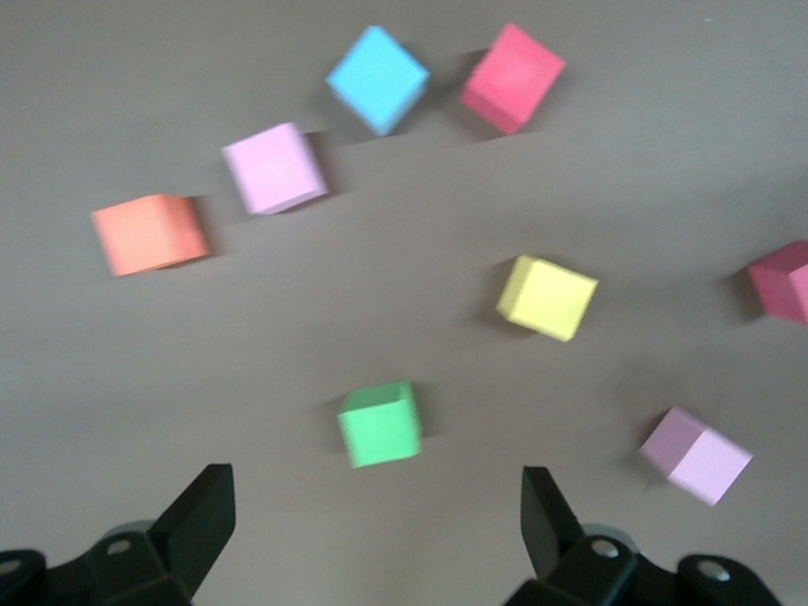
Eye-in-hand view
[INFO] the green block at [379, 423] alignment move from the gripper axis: 1.8 cm left and 7.9 cm down
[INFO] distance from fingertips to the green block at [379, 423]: 32.2 cm
